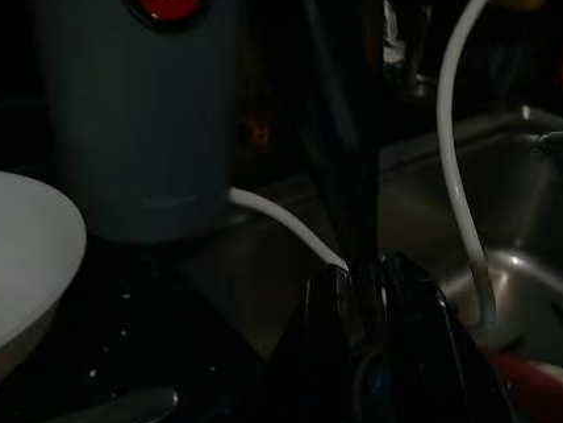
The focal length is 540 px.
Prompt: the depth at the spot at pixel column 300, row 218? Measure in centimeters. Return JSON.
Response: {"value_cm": 40.7}

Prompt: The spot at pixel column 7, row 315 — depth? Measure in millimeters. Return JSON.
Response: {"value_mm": 258}

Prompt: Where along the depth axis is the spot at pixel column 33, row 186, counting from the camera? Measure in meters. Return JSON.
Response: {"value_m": 0.270}

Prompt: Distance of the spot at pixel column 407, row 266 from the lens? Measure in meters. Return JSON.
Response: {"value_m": 0.098}

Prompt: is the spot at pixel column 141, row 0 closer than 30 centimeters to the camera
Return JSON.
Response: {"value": true}

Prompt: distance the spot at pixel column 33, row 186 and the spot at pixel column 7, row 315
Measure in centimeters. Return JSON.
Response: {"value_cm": 6.1}

